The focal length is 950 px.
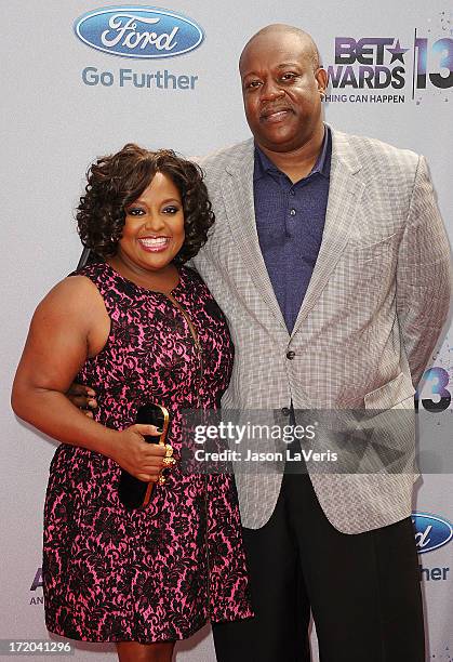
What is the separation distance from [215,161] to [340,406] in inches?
26.8

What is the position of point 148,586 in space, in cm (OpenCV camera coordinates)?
(-16, 53, 198)

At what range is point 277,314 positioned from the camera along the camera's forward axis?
6.86 feet

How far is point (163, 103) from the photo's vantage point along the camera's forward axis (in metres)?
2.81

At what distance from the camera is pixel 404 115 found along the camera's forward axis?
2.84 meters

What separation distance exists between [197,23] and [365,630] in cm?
176

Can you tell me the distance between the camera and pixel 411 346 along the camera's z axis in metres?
2.36

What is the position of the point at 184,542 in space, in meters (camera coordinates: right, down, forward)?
(-0.09, 0.45, 2.01)

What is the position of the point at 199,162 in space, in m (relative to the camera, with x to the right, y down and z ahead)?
(-0.07, -0.42, 2.37)

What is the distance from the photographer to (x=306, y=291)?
2.08 meters

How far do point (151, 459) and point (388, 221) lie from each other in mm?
759

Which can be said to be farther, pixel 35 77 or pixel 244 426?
pixel 35 77

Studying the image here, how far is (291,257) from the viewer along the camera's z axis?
2.11 metres

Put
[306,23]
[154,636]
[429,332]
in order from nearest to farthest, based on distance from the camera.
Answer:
[154,636]
[429,332]
[306,23]

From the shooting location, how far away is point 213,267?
88.3 inches

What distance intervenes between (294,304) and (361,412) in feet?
0.98

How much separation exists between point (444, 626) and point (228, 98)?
181 cm

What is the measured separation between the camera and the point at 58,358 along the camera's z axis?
1.94 m

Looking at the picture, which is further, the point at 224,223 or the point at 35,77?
the point at 35,77

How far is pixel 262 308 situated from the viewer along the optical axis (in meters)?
2.11

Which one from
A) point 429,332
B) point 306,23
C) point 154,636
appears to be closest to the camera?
point 154,636

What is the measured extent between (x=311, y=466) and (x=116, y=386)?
48 centimetres
